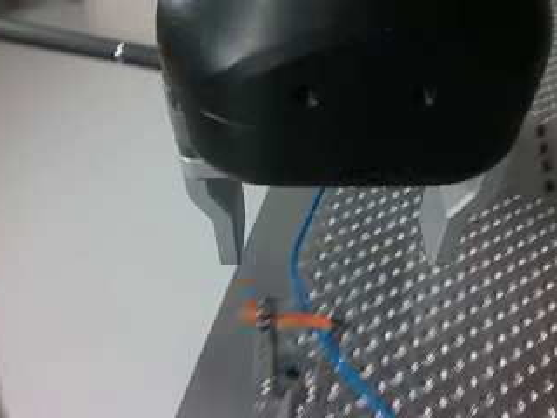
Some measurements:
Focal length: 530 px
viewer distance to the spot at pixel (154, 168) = 53.3 cm
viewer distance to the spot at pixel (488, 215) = 46.6 cm
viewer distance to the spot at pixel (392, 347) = 36.6 cm
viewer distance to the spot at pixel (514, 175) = 50.7 cm
